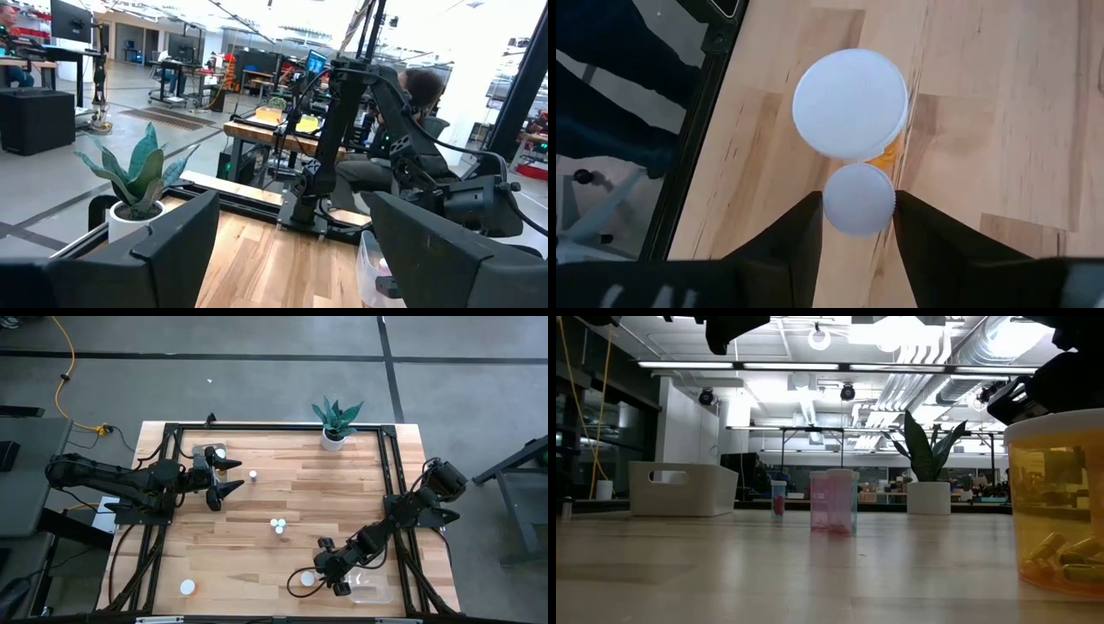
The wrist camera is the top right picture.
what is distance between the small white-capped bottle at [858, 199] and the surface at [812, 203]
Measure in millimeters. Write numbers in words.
sixteen millimetres
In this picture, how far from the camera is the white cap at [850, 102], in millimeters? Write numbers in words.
ninety-eight millimetres
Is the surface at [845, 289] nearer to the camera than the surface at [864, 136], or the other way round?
the surface at [864, 136]
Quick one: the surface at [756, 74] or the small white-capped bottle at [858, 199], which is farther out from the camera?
the surface at [756, 74]
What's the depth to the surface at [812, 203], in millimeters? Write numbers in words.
ninety-two millimetres
